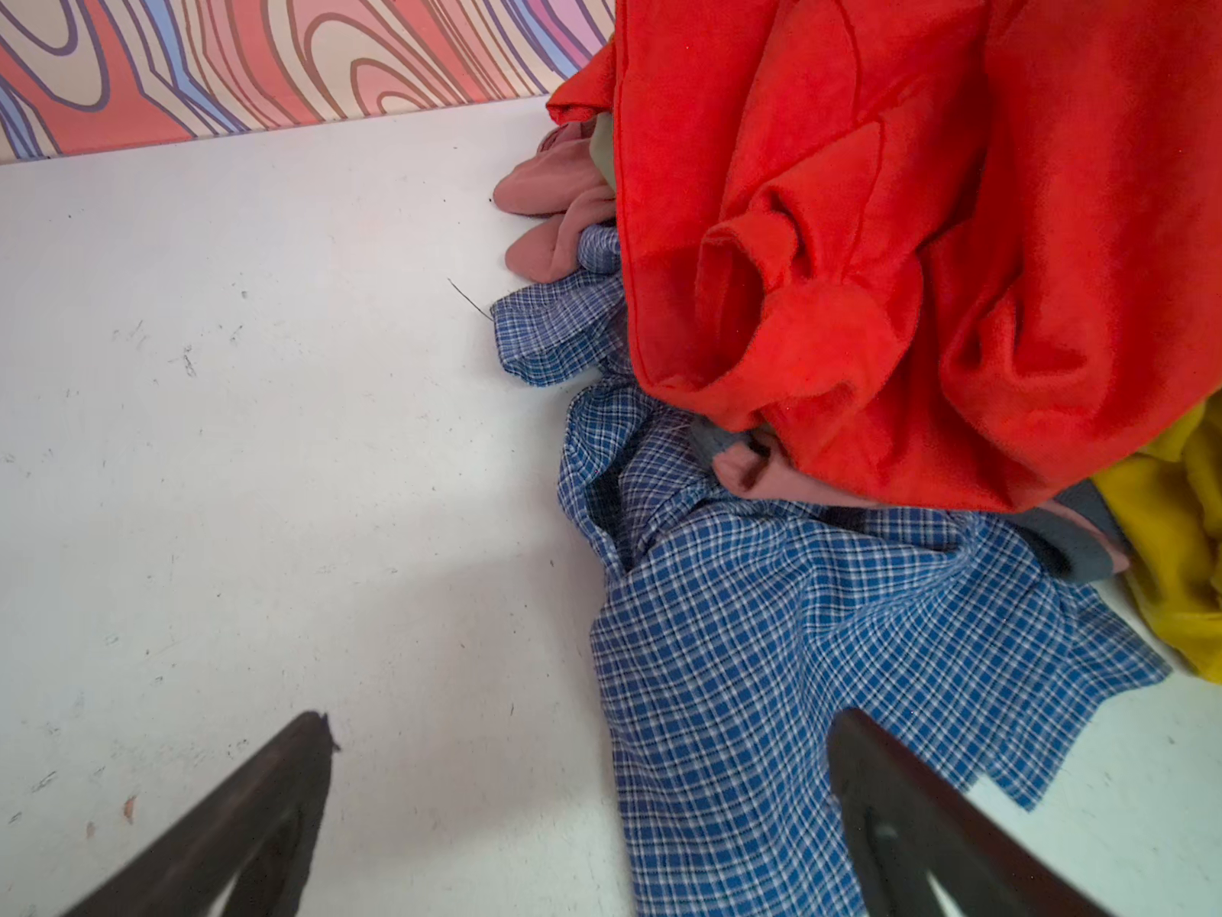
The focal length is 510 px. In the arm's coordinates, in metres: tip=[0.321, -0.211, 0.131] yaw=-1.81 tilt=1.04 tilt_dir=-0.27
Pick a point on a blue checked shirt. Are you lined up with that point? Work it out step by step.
Blue checked shirt: pixel (791, 635)
Where the gripper would land if it went straight down: (554, 780)
Gap right in the picture ≈ 0.082 m
Gap up in the picture ≈ 0.039 m
Picture right, in the arm's axes = (cos(yaw), sin(yaw)) = (cos(-1.81), sin(-1.81)) = (-0.237, -0.972)
Picture up, in the arm's axes = (-sin(yaw), cos(yaw)) = (0.972, -0.237)
Move = gap right × picture right + gap up × picture up = 0.082 × (-0.237, -0.972) + 0.039 × (0.972, -0.237) = (0.018, -0.089) m
Goal = tip + move = (0.321, -0.211) + (0.018, -0.089) = (0.339, -0.300) m
Length of the move = √(0.018² + (-0.089)²) = 0.091 m
Lined up (within 0.02 m)? 0.091 ≥ 0.02, so no
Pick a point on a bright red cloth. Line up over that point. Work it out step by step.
Bright red cloth: pixel (911, 238)
Where the gripper would land if it went straight down: (554, 780)
Gap right in the picture ≈ 0.107 m
Gap up in the picture ≈ 0.131 m
Picture right, in the arm's axes = (cos(yaw), sin(yaw)) = (cos(-1.81), sin(-1.81)) = (-0.237, -0.972)
Picture up, in the arm's axes = (-sin(yaw), cos(yaw)) = (0.972, -0.237)
Move = gap right × picture right + gap up × picture up = 0.107 × (-0.237, -0.972) + 0.131 × (0.972, -0.237) = (0.102, -0.135) m
Goal = tip + move = (0.321, -0.211) + (0.102, -0.135) = (0.423, -0.346) m
Length of the move = √(0.102² + (-0.135)²) = 0.169 m
Lined up already (within 0.02 m)? 0.169 ≥ 0.02, so no
